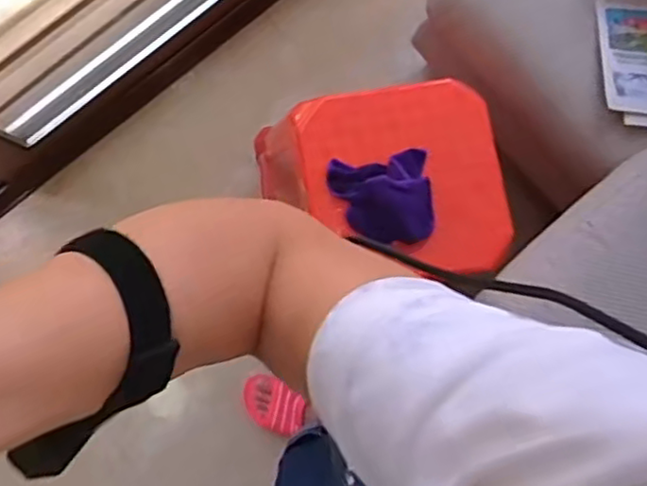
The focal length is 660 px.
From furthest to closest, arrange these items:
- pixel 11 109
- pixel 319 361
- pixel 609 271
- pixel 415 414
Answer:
pixel 11 109 → pixel 609 271 → pixel 319 361 → pixel 415 414

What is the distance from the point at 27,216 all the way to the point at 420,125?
0.84 m

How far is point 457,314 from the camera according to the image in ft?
0.94

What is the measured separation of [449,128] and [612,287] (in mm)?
280

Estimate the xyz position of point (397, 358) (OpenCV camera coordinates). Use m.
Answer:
(0.027, 0.043, 0.276)

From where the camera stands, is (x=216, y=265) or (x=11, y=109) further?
(x=11, y=109)

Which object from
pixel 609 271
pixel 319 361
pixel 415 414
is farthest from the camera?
pixel 609 271

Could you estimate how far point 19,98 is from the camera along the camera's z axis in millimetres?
1078

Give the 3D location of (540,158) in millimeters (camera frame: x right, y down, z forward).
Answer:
(357, -148, 1141)

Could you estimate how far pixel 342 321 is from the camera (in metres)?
0.30

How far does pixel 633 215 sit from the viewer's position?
2.947ft

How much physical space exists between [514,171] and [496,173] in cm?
33.3

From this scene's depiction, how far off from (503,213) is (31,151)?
2.780ft

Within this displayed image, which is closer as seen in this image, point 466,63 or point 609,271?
point 609,271

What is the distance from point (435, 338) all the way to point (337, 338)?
43 mm

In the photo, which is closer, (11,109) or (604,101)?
(604,101)

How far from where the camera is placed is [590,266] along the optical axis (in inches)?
35.34

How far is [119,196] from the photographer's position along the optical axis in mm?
1270

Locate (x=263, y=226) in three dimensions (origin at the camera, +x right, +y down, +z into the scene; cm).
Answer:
(-3.3, -1.0, 34.7)

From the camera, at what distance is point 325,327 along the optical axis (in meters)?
0.30

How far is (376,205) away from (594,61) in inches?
16.27

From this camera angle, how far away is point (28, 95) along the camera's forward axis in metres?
1.10

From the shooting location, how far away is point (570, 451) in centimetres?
22.1
